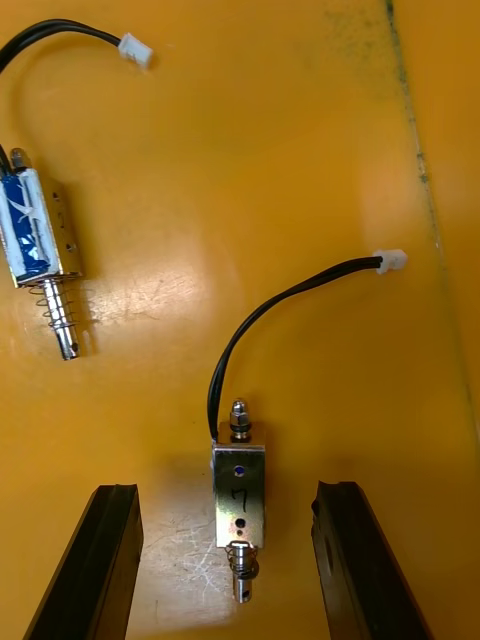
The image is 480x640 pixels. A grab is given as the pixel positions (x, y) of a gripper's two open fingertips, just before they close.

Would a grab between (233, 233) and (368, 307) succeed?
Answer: No

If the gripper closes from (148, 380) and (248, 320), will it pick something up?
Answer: No

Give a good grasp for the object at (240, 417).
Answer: [[175, 361], [313, 425]]

